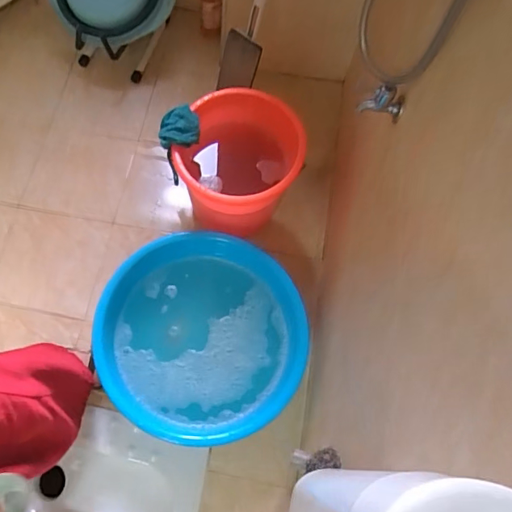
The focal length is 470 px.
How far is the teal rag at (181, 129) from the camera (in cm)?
112.9
